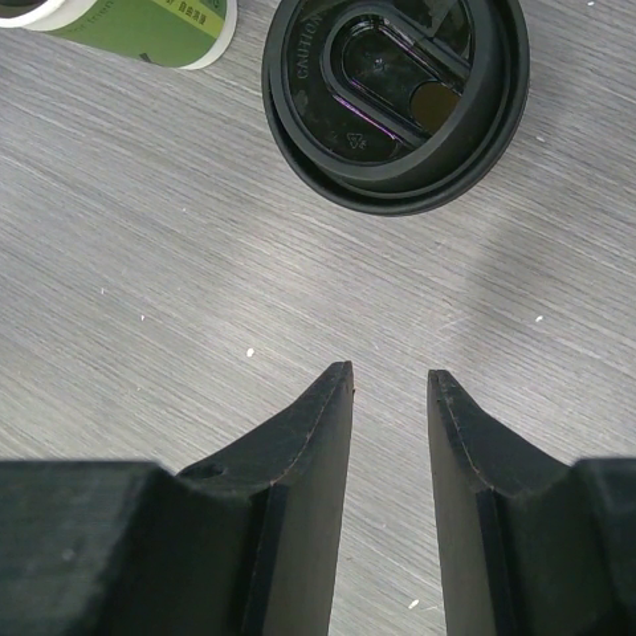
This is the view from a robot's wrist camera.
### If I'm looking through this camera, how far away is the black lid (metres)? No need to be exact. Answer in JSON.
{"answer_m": 0.16}

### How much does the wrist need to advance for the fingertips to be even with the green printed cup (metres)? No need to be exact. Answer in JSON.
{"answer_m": 0.19}

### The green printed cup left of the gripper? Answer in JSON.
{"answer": true}

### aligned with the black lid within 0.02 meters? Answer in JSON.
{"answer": false}

